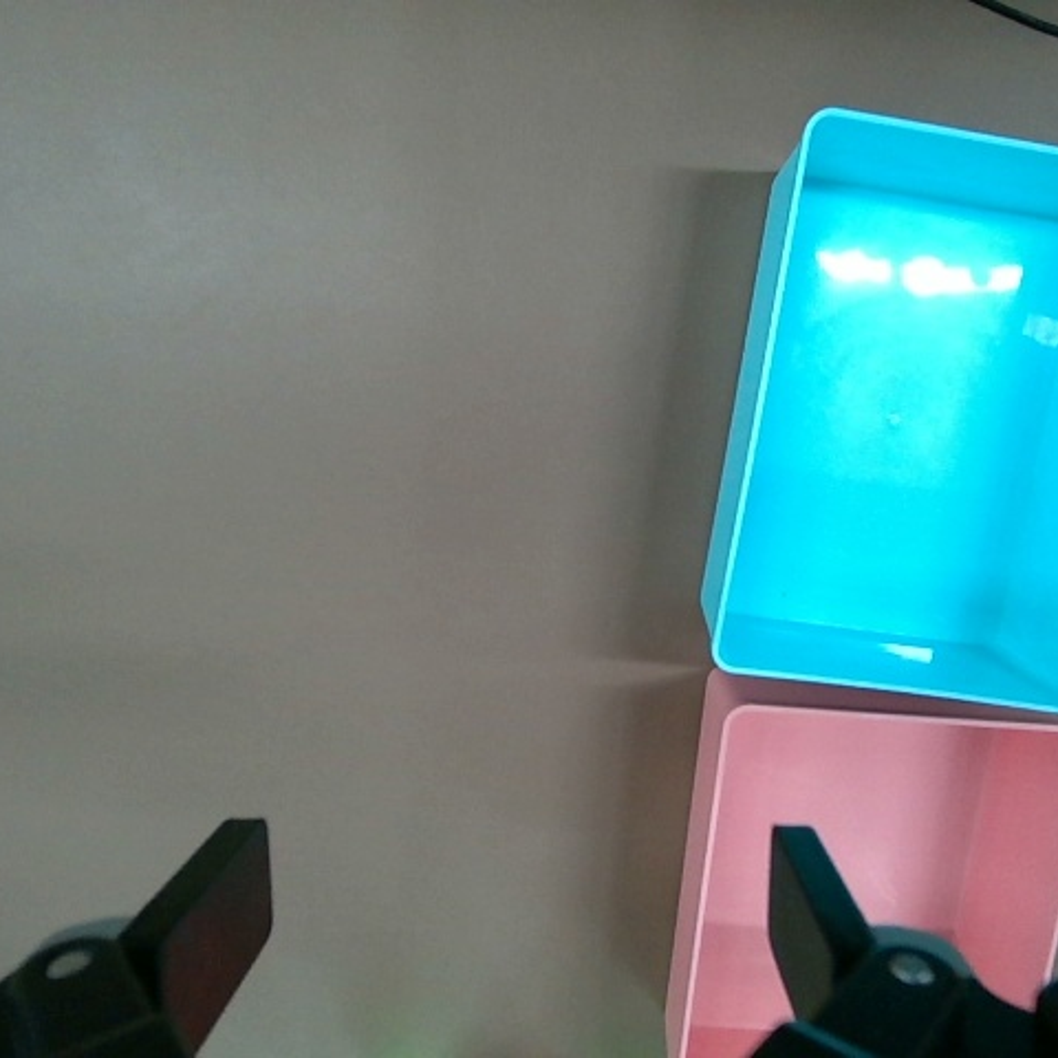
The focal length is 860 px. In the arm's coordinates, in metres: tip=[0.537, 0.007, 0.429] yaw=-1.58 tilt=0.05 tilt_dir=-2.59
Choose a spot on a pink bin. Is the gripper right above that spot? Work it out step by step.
Pink bin: pixel (699, 882)
Where the gripper would land: (544, 527)
Gap right in the picture ≈ 0.097 m
Gap up in the picture ≈ -0.233 m
Picture right, in the arm's axes = (cos(yaw), sin(yaw)) = (cos(-1.58), sin(-1.58)) = (-0.009, -1.000)
Picture up, in the arm's axes = (-sin(yaw), cos(yaw)) = (1.000, -0.009)
Move = gap right × picture right + gap up × picture up = 0.097 × (-0.009, -1.000) + (-0.233) × (1.000, -0.009) = (-0.234, -0.095) m
Target = tip + move = (0.537, 0.007) + (-0.234, -0.095) = (0.303, -0.088) m
Distance to move = √((-0.234)² + (-0.095)²) = 0.253 m
Lined up (within 0.02 m)? 0.253 ≥ 0.02, so no
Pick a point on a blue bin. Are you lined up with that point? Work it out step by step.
Blue bin: pixel (743, 419)
Where the gripper would land: (544, 527)
Gap right in the picture ≈ 0.121 m
Gap up in the picture ≈ 0.069 m
Picture right, in the arm's axes = (cos(yaw), sin(yaw)) = (cos(-1.58), sin(-1.58)) = (-0.009, -1.000)
Picture up, in the arm's axes = (-sin(yaw), cos(yaw)) = (1.000, -0.009)
Move = gap right × picture right + gap up × picture up = 0.121 × (-0.009, -1.000) + 0.069 × (1.000, -0.009) = (0.068, -0.122) m
Target = tip + move = (0.537, 0.007) + (0.068, -0.122) = (0.605, -0.115) m
Distance to move = √(0.068² + (-0.122)²) = 0.140 m
Lined up (within 0.02 m)? 0.140 ≥ 0.02, so no
